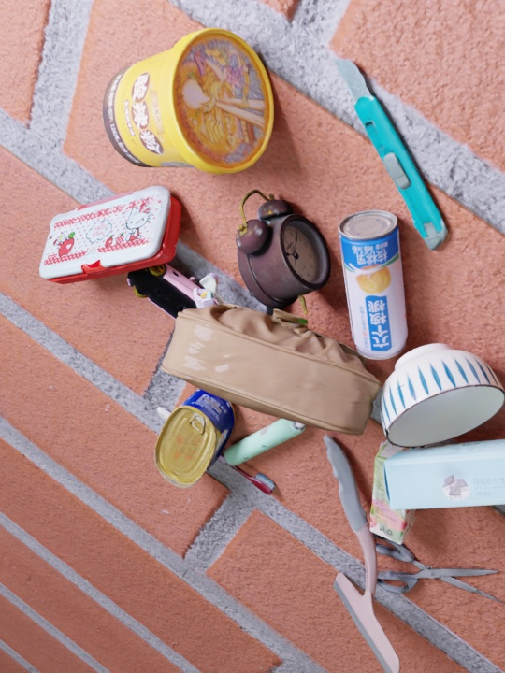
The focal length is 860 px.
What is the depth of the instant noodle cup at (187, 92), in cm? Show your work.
Edge pixels: (103, 101), (273, 101)
True span ≈ 15.0 cm
Apparent span = 273 − 103 = 170 px
Distance = focal length × true span ÷ apparent span = 860 × 15.0 ÷ 170 = 75.9 cm
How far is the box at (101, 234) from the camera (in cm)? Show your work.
Edge pixels: (41, 256), (181, 218)
True span ≈ 15.7 cm
Apparent span = √((181 − 41)² + (256 − 218)²) = 145 px
Distance = focal length × true span ÷ apparent span = 860 × 15.7 ÷ 145 = 93.1 cm
